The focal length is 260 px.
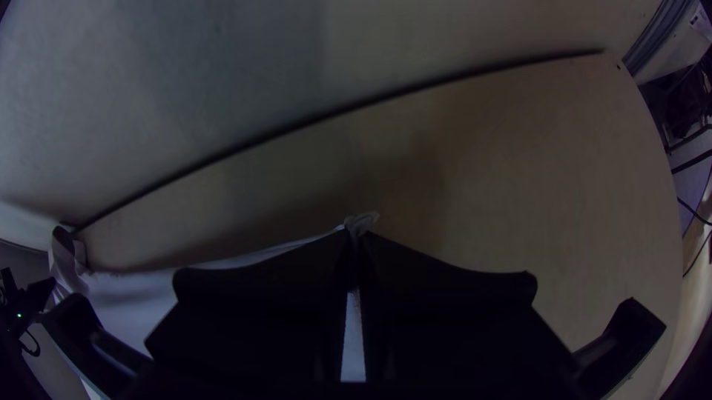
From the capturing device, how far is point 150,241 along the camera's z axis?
0.171 m

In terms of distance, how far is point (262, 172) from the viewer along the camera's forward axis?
0.168 metres

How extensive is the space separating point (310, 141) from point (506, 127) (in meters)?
0.133

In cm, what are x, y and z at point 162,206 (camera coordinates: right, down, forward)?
(-17.2, 3.3, 17.8)

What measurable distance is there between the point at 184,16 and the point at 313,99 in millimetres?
103

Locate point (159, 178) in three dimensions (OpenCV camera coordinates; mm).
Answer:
(-195, 9, 201)

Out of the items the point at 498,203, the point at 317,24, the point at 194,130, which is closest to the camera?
the point at 317,24

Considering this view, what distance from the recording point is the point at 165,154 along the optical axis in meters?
0.174

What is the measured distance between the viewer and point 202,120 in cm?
15.4

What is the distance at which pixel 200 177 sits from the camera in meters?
0.178

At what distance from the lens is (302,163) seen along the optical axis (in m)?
0.165

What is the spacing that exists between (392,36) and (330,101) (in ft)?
0.215

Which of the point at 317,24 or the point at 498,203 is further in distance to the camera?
the point at 498,203

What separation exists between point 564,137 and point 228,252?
0.255m

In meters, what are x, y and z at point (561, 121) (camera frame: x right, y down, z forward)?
(0.154, -0.035, 0.141)

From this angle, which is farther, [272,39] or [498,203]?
[498,203]

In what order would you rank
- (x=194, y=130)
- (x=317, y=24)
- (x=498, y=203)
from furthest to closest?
(x=194, y=130)
(x=498, y=203)
(x=317, y=24)

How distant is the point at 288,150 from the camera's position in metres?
0.169

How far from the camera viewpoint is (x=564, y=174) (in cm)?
13.2

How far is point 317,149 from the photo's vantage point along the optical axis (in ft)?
0.544

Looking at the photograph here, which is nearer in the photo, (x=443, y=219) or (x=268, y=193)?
(x=443, y=219)

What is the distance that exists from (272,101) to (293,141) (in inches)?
1.23

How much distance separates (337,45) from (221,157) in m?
0.123
